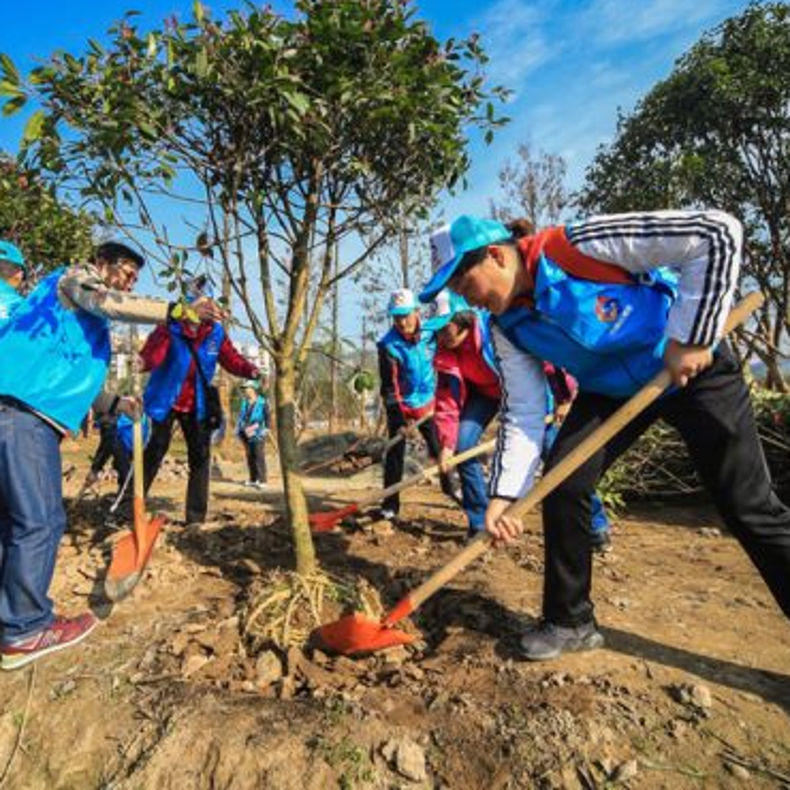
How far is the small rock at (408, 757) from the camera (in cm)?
178.5
